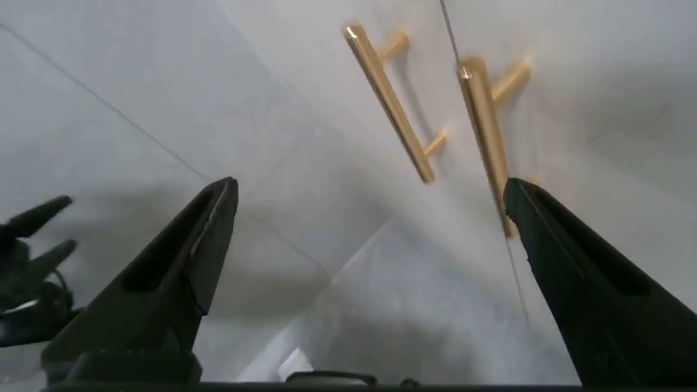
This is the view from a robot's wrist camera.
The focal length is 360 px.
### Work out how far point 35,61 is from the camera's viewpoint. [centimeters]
The depth is 40.7 cm.

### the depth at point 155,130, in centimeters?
52.9 cm or so.

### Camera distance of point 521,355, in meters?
Looks like 0.656 m.

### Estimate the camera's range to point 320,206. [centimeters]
Maybe 77.7 cm.

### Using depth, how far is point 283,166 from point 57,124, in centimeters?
33.1 cm

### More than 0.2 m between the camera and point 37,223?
Yes

